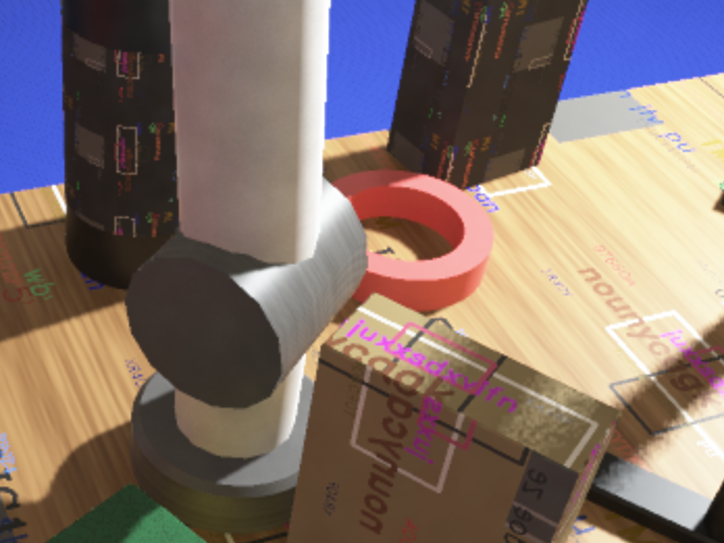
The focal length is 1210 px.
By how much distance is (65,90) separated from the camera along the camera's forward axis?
65.2 cm

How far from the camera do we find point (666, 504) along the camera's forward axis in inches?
24.51

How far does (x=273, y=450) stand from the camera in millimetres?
578

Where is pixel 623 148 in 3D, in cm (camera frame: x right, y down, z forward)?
(18.3, -8.5, 90.5)

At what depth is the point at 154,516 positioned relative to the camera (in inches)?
20.77

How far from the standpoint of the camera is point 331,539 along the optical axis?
0.47 meters

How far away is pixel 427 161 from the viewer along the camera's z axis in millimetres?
827

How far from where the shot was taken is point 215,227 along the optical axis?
49.3 cm

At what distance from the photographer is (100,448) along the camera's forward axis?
608mm

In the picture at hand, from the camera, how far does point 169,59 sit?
2.029ft
